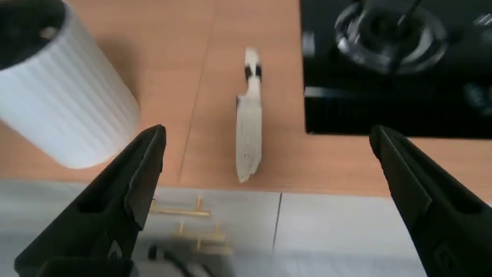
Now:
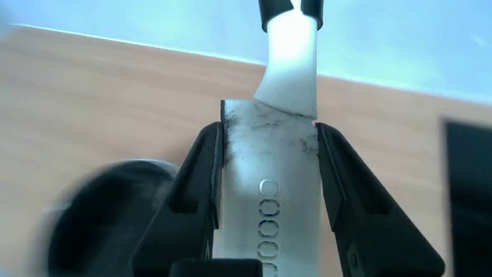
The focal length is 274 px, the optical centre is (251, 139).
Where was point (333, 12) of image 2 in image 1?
out of view
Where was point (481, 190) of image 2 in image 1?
[327, 8]
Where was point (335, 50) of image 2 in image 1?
out of view
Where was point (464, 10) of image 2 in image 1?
out of view
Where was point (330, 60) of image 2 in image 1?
out of view
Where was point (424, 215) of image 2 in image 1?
[286, 33]
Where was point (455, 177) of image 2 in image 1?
[309, 3]
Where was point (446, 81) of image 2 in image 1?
out of view
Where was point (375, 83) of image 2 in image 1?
out of view
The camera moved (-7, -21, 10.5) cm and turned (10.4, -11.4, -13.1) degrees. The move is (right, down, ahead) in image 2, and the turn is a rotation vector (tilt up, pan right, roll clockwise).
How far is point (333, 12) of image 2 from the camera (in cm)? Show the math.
Same point in image 1: out of view, so can't triangulate
Estimated depth ≈ 51.7 cm
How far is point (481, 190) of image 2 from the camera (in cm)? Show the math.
Same point in image 1: (327, 8)
Lens distortion: small
Without the rotation = (327, 8) rotated by (-10.4, 11.4, 13.1) degrees = (406, 83)
Disparity in y = 83 - 190 = -107 px
Pixels from centre = 83 - 139 = -56 px
Depth = (focal length · move down - pixels from centre · move ahead) / disparity = (274 · (-21) - (-56) · 10.5) / (-107) = (-5754 - (-588)) / (-107) = -5166 / (-107) = 48.3 cm
